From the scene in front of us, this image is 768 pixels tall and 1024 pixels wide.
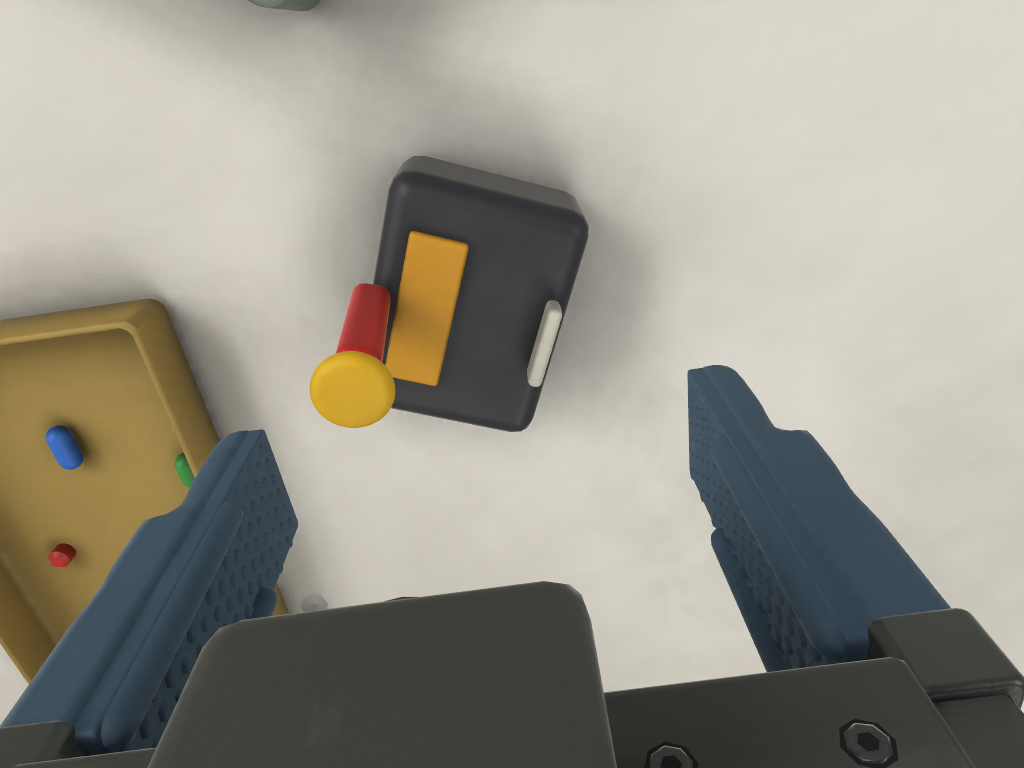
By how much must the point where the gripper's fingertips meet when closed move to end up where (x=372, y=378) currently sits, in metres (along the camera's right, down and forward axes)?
(-0.029, -0.017, 0.017)

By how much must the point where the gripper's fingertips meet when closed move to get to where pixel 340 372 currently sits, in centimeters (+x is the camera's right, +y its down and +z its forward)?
(-3.7, -1.8, 1.5)

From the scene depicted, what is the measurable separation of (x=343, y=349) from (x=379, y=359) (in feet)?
0.033

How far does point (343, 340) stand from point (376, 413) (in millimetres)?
26

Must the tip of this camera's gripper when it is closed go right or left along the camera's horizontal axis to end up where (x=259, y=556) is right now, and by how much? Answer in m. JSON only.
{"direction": "left", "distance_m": 0.046}

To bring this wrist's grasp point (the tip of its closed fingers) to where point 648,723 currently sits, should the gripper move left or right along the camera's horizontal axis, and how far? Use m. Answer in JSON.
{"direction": "right", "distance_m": 0.020}

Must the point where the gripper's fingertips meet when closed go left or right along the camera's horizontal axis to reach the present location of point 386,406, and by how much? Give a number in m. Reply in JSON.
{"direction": "left", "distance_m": 0.026}

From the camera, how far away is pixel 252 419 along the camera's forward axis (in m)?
0.309

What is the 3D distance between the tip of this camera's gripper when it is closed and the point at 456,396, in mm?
99

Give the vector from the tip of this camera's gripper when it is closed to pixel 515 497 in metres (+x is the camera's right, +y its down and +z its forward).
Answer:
(0.008, 0.040, 0.175)

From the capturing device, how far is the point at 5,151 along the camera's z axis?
0.253 m

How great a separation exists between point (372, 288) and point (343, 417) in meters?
0.063

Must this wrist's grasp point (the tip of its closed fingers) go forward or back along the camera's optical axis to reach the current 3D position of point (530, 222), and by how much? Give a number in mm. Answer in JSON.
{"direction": "forward", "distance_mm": 68}

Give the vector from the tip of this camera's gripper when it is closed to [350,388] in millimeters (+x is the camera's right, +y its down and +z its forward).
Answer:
(-35, -14, 18)

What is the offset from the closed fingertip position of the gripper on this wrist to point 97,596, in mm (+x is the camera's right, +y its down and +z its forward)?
(-60, 19, -48)

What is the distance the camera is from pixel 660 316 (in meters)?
0.290

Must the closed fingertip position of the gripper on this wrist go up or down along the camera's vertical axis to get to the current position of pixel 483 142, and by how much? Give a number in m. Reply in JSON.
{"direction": "up", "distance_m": 0.106}

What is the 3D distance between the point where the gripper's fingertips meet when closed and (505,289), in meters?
0.092

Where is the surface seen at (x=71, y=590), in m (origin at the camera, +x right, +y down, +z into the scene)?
(-0.226, 0.106, 0.348)

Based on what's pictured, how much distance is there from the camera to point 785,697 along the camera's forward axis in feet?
0.217
